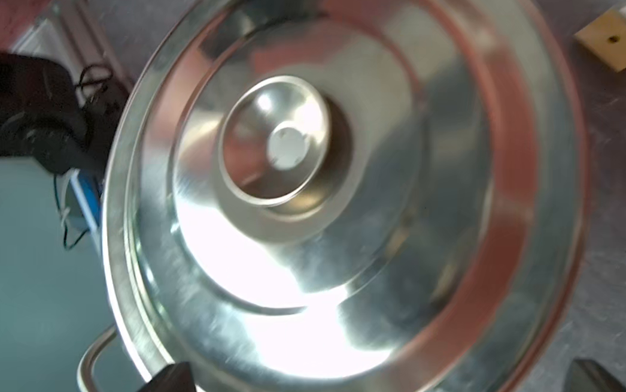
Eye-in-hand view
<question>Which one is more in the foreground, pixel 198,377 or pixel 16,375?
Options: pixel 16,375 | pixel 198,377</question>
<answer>pixel 198,377</answer>
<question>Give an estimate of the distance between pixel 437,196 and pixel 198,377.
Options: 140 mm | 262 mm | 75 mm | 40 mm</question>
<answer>140 mm</answer>
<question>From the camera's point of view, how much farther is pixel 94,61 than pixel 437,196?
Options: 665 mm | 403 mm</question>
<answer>403 mm</answer>
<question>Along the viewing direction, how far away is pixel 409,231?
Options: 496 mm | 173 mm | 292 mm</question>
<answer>173 mm</answer>
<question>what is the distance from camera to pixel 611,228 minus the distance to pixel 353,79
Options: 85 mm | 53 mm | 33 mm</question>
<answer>85 mm</answer>
